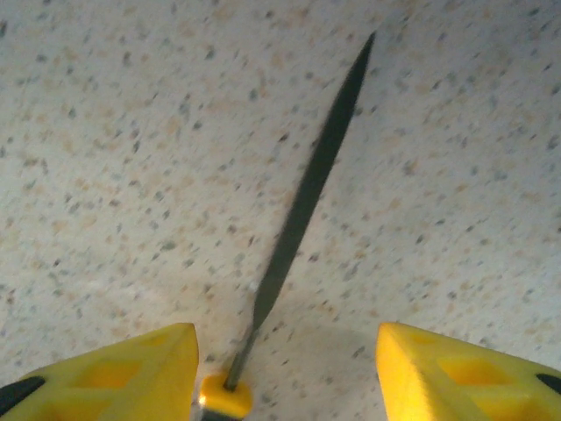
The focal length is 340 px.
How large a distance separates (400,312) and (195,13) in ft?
0.363

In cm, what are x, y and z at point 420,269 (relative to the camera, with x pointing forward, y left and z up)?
(11.0, -4.4, -1.8)

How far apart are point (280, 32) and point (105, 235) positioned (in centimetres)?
8.1

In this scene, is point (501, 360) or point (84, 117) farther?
point (84, 117)

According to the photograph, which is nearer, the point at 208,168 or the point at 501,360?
the point at 501,360

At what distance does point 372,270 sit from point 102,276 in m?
0.086

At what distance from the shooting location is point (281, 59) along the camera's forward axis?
100 mm

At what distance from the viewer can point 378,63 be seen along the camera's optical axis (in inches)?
3.98

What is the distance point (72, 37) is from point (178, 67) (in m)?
0.031

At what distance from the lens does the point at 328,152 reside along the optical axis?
10.3 centimetres

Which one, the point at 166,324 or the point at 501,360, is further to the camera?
the point at 166,324

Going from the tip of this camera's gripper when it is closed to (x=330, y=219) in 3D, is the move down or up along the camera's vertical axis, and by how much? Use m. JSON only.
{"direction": "up", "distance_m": 0.033}

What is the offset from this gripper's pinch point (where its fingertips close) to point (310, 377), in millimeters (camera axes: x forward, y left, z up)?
(20, -8, -20)

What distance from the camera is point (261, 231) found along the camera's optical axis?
0.107 metres

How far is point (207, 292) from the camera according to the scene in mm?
109

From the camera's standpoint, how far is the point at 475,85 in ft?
0.337

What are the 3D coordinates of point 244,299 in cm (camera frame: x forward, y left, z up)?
(10.9, 1.2, -2.7)

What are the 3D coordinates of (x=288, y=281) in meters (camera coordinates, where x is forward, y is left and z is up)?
(0.109, -0.002, -0.021)

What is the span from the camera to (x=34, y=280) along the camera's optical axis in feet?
0.350

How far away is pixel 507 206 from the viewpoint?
108 mm

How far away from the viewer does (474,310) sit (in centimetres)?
11.2

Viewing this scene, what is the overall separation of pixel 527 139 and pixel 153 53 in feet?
0.380

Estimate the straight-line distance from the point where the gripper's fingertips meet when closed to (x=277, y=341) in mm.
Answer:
20

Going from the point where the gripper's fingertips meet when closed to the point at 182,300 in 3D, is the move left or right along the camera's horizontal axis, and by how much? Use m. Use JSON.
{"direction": "left", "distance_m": 0.033}

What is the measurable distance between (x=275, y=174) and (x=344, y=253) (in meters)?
0.033
